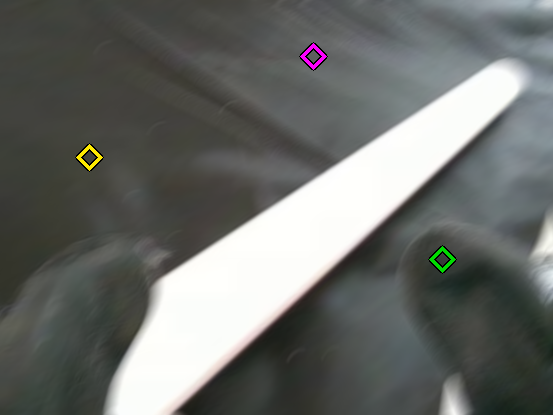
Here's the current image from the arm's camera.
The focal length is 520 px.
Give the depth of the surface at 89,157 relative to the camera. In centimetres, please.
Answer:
24.0 cm
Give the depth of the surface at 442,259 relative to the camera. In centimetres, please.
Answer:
9.0 cm
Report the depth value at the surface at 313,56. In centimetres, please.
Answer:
35.7 cm
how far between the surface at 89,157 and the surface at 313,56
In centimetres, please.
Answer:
17.9 cm
